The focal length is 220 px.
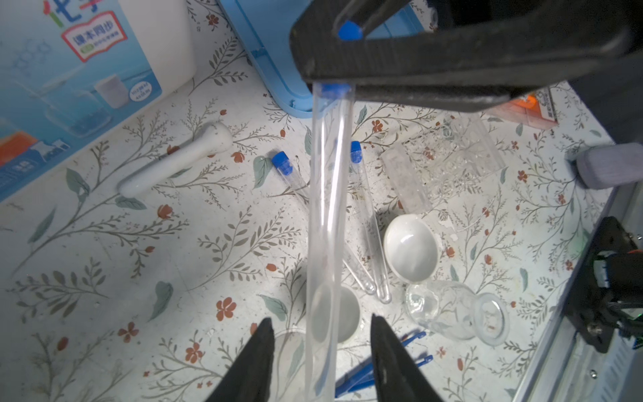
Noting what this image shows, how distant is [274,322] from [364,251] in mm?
107

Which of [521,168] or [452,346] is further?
[521,168]

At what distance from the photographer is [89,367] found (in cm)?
16.0

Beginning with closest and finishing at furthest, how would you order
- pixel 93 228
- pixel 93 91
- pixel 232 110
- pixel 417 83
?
1. pixel 417 83
2. pixel 93 91
3. pixel 93 228
4. pixel 232 110

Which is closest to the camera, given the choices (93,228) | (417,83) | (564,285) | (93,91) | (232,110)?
(417,83)

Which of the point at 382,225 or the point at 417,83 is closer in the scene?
the point at 417,83

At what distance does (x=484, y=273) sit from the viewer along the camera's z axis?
27.4 centimetres

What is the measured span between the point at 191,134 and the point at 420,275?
0.851 ft

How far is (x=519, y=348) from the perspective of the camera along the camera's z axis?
26.4 centimetres

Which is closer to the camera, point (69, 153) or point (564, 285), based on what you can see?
point (69, 153)

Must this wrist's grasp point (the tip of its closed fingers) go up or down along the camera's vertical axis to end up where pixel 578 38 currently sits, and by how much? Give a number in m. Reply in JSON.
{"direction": "up", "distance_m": 0.084}

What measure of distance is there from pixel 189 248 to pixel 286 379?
13.3 centimetres

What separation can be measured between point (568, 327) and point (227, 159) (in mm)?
461

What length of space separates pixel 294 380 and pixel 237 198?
158 mm

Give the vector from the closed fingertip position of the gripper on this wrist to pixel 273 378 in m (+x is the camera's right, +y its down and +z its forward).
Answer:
(-0.040, 0.089, 0.096)

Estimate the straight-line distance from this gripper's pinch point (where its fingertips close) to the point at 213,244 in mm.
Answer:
143

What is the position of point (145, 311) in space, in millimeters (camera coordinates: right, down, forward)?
(-138, 80, 176)

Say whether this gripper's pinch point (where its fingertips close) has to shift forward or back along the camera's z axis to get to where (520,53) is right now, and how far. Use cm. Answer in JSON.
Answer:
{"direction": "back", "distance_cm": 4.1}

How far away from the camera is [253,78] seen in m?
0.246

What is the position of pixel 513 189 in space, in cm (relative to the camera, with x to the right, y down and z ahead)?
(27.2, -1.5, 32.0)

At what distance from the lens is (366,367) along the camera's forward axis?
0.211 m

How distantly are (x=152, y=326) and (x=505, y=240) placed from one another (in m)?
0.393

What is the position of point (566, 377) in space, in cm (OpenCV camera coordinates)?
(29.8, 20.0, 27.4)

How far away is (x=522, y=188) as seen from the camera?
1.068ft

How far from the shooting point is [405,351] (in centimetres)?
7.4

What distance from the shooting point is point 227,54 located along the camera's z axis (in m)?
0.243

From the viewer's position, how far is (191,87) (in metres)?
0.225
